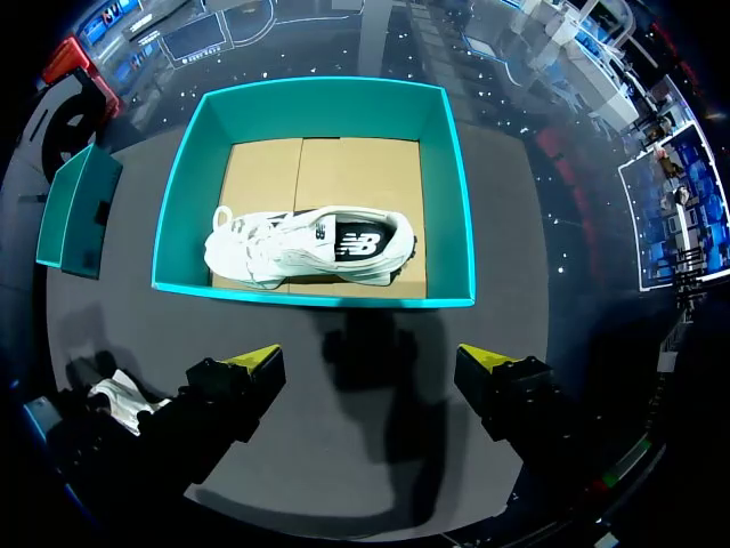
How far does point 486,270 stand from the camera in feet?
1.269

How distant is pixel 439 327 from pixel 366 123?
35.3cm

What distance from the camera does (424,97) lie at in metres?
0.291

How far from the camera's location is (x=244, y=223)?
294 millimetres

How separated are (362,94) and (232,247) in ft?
0.924

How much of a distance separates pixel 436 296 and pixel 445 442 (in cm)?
27.9

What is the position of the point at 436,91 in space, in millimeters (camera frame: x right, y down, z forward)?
(100, -249, 277)

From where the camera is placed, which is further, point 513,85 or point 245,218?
point 513,85

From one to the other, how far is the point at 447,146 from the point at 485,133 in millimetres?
272

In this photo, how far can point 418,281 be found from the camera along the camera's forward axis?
0.367 m

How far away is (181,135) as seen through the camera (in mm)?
377

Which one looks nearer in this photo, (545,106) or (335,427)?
(335,427)

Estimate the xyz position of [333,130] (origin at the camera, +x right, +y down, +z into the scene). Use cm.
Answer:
(-5.9, -22.9, 37.0)

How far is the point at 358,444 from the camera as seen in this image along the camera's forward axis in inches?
12.62

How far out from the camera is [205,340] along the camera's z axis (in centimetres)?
32.5

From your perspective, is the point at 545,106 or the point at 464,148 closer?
the point at 464,148

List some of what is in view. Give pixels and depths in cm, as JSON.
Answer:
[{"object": "box", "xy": [365, 171], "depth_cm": 38.4}]

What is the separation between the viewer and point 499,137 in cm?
44.2
